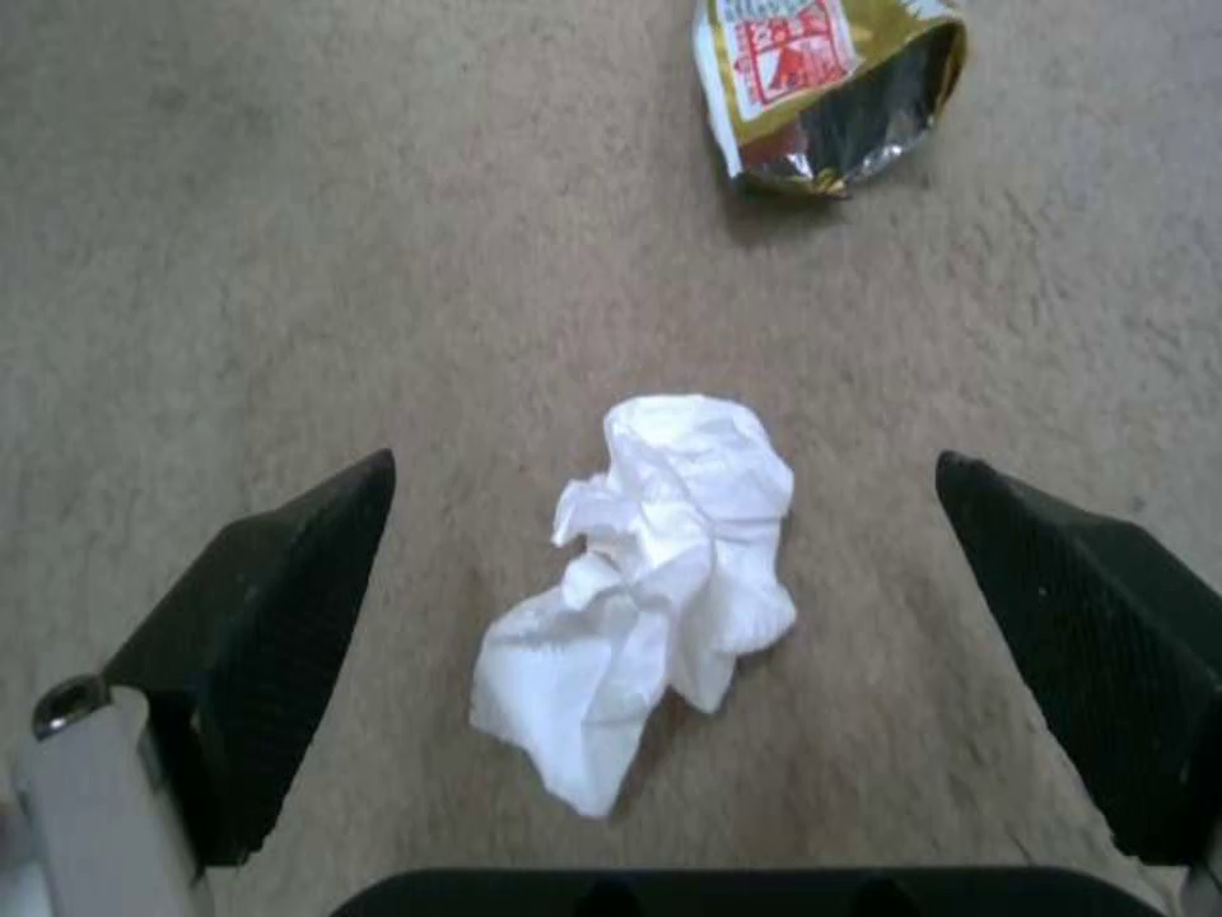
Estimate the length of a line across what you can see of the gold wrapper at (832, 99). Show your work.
Real size ≈ 7.4 cm
Edges: (705, 99), (947, 99)
Size in the image = 947 - 705 = 242 px
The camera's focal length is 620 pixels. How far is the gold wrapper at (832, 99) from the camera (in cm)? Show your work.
Distance from the camera = focal length × real size / size in the image = 620 × 7.4 / 242 = 19.0 cm
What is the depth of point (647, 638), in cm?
13.1
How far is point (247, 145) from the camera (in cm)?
19.3
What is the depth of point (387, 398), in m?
0.168
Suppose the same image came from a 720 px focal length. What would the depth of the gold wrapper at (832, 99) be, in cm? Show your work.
Distance from the camera = focal length × real size / size in the image = 720 × 7.4 / 242 = 22.0 cm
